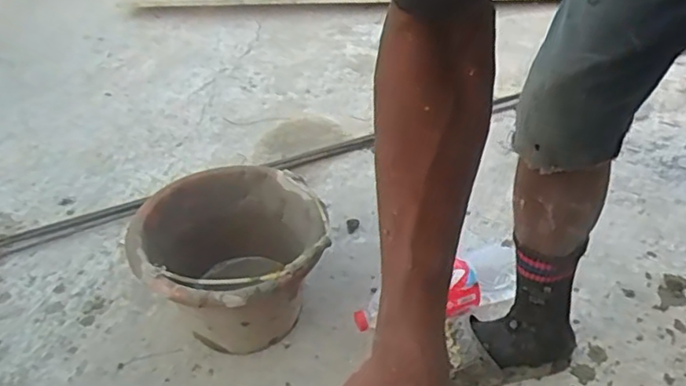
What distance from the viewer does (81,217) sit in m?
1.275

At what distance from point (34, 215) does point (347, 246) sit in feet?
2.349

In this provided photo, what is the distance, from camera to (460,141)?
39.1 cm

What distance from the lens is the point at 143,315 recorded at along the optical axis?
3.359 ft

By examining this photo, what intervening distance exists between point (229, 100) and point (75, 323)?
768mm

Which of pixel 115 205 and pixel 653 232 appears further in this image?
pixel 115 205

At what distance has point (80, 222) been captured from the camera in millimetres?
1261

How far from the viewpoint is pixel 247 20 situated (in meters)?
2.045

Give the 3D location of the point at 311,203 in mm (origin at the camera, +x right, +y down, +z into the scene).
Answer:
(-48, 16, 899)

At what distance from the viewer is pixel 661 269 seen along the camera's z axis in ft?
3.339

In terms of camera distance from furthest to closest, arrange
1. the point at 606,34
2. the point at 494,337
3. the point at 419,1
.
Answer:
the point at 494,337 → the point at 606,34 → the point at 419,1

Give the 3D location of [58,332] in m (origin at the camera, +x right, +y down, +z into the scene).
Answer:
(-0.495, 0.242, 1.025)

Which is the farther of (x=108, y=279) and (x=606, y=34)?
(x=108, y=279)

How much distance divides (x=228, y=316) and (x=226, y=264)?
0.204 meters

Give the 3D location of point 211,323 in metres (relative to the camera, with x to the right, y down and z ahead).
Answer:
(-0.194, 0.193, 0.875)

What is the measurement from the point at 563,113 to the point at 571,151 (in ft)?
0.147

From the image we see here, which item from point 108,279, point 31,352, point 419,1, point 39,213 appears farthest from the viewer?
point 39,213

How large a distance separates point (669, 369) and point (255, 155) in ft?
3.042

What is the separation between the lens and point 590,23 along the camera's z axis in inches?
20.69

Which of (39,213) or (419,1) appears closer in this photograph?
(419,1)

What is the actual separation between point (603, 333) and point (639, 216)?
29.7 cm

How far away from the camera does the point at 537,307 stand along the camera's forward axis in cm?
80.0

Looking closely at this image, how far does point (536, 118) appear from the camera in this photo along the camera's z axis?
586 millimetres
